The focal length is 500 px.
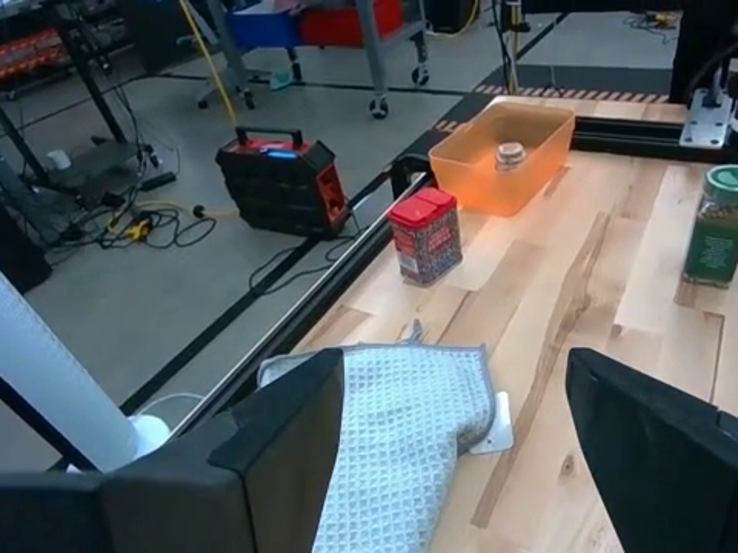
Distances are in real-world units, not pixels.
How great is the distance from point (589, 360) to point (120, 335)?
2.267 metres

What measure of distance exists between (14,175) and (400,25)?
8.196 ft

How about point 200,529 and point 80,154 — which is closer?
point 200,529

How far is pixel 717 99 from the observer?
2.139 feet

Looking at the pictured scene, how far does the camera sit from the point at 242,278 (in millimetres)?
2222

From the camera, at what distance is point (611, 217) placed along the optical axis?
1.858 feet

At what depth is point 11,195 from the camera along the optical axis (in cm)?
275.3

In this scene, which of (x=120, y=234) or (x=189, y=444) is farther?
(x=120, y=234)

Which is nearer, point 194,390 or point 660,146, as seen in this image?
point 660,146

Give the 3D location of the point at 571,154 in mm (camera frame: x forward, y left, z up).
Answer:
(700, -294, 178)

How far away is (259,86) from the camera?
4424mm

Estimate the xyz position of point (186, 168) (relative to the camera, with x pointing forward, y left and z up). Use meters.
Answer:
(3.326, 1.167, 0.699)

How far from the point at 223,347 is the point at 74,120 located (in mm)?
3330

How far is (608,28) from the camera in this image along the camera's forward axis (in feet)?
12.520

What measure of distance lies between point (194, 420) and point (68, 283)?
2.431 metres

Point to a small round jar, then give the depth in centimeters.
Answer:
(509, 151), 61.2 centimeters

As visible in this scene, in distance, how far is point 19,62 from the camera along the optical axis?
5172mm

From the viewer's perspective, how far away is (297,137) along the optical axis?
2.131 meters
